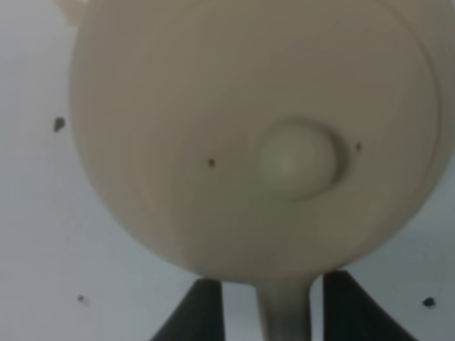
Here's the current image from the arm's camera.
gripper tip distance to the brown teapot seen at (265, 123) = 4.4 cm
